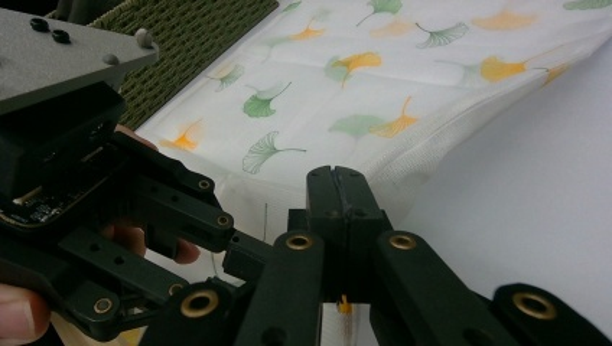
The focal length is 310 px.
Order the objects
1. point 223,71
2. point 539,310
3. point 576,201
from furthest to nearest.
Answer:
1. point 223,71
2. point 576,201
3. point 539,310

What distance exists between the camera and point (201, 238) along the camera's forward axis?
158mm

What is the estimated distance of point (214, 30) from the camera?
0.454 metres

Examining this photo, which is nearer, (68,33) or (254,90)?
(68,33)

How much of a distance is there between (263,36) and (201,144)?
0.225 m

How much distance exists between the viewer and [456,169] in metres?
0.218

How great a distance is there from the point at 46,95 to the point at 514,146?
0.253 m

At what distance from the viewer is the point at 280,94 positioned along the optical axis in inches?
13.88

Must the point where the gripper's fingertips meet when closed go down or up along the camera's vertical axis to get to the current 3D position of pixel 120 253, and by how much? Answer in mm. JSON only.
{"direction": "down", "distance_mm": 26}

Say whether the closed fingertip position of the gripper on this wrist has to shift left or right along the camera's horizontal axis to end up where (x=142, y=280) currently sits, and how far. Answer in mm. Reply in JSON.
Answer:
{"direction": "left", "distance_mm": 73}

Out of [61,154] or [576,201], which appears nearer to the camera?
[61,154]

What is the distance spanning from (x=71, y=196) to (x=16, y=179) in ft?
0.075

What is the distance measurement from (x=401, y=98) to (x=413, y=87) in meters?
0.018

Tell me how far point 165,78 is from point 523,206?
42.0 centimetres

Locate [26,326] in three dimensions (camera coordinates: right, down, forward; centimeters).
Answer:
(-10.2, 5.7, 11.5)

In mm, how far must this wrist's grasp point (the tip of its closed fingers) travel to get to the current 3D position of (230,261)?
74

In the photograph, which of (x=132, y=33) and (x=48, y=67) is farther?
(x=132, y=33)

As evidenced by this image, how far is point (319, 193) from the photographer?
0.092 m

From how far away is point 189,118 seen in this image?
381mm

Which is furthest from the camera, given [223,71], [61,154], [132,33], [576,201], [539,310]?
[223,71]

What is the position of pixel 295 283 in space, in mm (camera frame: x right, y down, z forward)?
(-2, 21, 60)

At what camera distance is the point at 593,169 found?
0.619 ft

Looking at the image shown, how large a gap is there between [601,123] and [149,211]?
28.3cm

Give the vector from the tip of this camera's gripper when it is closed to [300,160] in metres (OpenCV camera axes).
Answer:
(-0.013, -0.017, 0.161)

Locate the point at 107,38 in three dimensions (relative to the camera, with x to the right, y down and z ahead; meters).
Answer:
(-0.072, -0.049, 0.114)

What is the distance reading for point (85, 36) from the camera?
0.110m

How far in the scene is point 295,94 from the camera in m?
0.343
